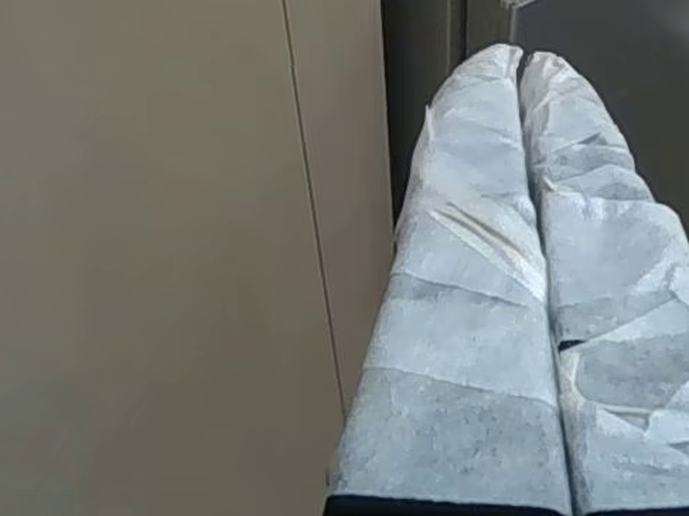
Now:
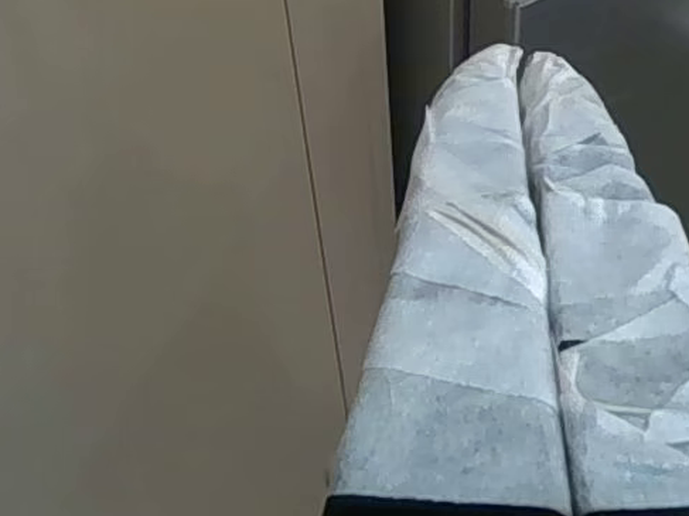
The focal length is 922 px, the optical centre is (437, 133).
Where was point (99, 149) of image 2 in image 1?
[98, 149]
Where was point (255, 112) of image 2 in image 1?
[253, 113]
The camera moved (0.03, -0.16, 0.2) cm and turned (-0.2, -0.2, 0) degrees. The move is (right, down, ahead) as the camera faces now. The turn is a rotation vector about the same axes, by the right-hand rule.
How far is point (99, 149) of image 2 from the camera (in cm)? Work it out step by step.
Match in image 1: (98, 149)
Lens distortion: small
Corrected for the turn = (98, 149) rotated by (0.2, 0.2, 0) degrees = (102, 146)
Parallax in x = 102 - 99 = 3 px, too small to triangulate
Depth by eye: about 46.9 cm
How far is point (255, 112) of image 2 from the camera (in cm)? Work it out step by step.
Match in image 1: (253, 113)
Lens distortion: small
Corrected for the turn = (253, 113) rotated by (0.2, 0.2, 0) degrees = (256, 110)
Parallax in y = 110 - 112 = -2 px, too small to triangulate
Depth by eye: about 52.3 cm
